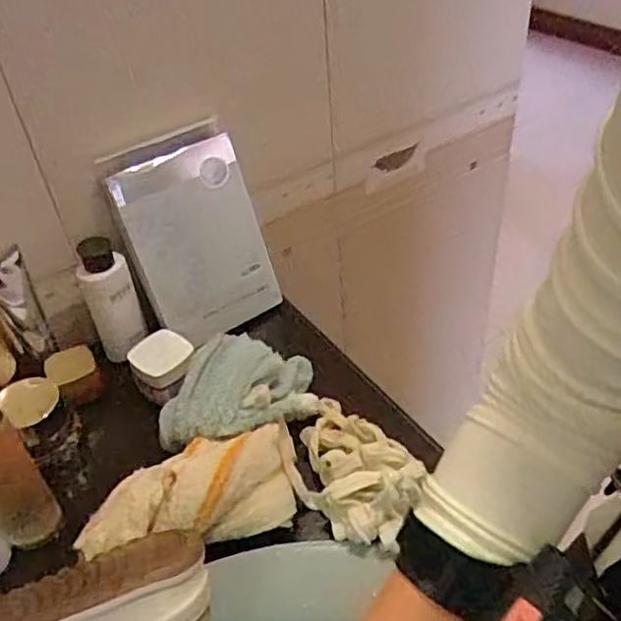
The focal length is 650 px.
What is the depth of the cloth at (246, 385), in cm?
53.9
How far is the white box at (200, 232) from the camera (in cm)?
62.8
